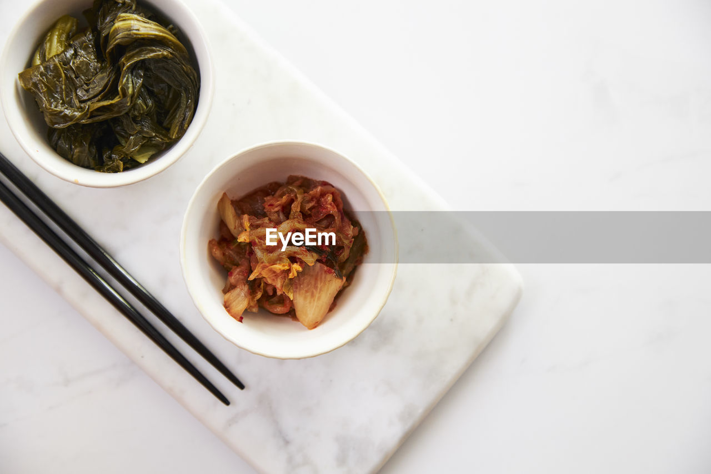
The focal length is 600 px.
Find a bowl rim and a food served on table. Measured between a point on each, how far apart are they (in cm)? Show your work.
Bowl rim: pixel (184, 248), depth: about 27.5 cm
Food served on table: pixel (288, 250), depth: about 28.9 cm
Difference across the image: about 4.6 cm
Depth difference = 28.9 - 27.5 = 1.4 cm
Total distance = sqrt(difference across the image^2 + depth difference^2) = sqrt(4.6^2 + 1.4^2) = 4.8 cm
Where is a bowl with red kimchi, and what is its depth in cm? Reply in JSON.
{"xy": [289, 250], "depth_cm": 28.9}
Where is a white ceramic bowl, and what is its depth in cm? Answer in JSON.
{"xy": [266, 323], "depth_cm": 30.1}
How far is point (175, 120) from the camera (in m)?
0.30
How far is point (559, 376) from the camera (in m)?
0.40
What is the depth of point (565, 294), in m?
0.40
